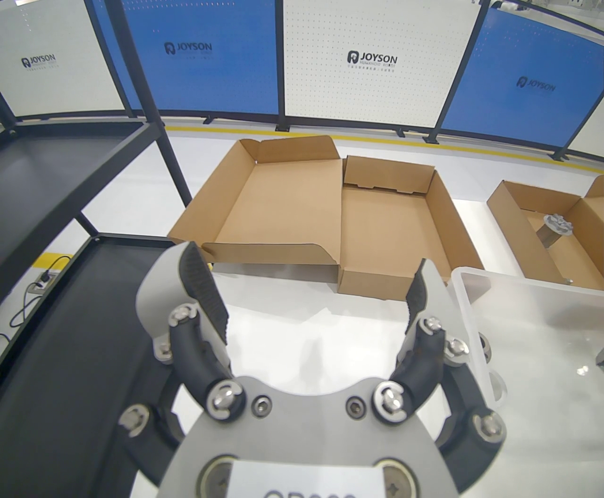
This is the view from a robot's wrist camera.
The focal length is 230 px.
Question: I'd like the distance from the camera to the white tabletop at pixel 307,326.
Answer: About 12.9 in.

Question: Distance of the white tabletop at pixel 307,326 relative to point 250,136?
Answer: Roughly 78.7 in.

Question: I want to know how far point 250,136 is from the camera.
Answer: Around 76.5 in.

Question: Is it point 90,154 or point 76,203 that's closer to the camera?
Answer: Closer: point 76,203

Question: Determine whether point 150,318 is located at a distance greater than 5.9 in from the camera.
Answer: no

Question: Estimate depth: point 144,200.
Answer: It's 51.5 in away.

